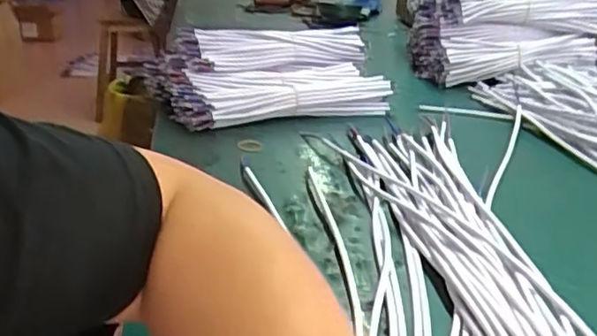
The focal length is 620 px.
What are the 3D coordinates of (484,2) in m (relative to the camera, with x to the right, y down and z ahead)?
(0.350, -0.311, 1.172)

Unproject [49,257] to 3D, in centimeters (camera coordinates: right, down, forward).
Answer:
(-10.8, 3.9, 27.2)

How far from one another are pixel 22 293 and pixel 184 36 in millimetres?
805

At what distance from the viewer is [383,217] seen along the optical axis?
0.65 m

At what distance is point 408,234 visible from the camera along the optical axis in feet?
1.96

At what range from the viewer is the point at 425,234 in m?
0.58

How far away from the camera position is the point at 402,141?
82.7 cm

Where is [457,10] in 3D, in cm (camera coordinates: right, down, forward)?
(29.8, -29.7, 117.3)

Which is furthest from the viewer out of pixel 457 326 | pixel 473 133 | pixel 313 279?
pixel 473 133

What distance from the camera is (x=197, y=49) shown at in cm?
98.1

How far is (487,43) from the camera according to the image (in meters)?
1.17

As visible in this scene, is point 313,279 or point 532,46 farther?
point 532,46

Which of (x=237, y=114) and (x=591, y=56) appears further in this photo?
(x=591, y=56)

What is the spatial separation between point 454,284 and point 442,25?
78.3cm

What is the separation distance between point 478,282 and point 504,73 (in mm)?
671

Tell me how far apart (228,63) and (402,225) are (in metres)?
0.50

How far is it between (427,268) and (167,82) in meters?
0.56

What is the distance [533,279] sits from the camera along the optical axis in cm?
50.7

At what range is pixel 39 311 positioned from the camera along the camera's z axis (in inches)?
11.16

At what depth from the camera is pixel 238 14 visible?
1896mm

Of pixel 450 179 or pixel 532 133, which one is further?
pixel 532 133

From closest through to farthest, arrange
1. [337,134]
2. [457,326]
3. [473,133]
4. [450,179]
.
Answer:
[457,326] → [450,179] → [337,134] → [473,133]

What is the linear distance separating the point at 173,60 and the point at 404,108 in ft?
1.23
